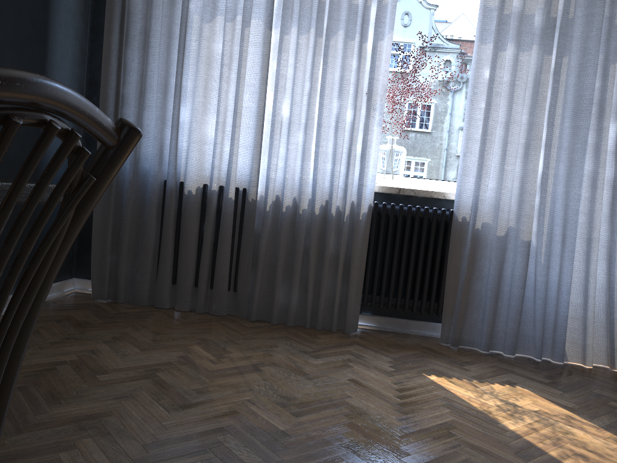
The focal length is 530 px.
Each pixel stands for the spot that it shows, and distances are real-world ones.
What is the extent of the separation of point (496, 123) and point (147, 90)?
193 centimetres

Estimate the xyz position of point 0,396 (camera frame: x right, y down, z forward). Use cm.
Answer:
(-31, 16, 54)

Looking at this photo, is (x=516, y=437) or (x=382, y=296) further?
(x=382, y=296)

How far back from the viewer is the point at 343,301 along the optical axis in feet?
9.87

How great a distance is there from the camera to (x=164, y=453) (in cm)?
147

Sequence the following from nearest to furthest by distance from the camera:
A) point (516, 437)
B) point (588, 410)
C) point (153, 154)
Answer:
1. point (516, 437)
2. point (588, 410)
3. point (153, 154)

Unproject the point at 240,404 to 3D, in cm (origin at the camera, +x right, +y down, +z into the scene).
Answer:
(-24, 57, 186)

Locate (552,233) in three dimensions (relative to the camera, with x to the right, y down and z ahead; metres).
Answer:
(1.28, -0.04, 2.81)

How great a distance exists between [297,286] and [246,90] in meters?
1.13

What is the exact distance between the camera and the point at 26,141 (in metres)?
2.74

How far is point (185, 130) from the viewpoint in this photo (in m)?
3.04

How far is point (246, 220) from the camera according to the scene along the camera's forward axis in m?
3.00

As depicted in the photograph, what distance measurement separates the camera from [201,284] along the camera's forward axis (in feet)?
10.0

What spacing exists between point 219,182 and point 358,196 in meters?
0.80

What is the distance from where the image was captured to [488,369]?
2576mm

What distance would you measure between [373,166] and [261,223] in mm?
689

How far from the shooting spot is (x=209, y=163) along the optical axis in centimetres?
304

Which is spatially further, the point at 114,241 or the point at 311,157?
the point at 114,241

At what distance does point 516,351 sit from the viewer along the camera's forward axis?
9.45 feet

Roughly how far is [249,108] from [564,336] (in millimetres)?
2090

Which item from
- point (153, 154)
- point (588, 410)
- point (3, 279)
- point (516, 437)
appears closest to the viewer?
point (516, 437)

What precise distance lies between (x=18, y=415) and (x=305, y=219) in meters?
1.70

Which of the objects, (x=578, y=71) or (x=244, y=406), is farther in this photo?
(x=578, y=71)
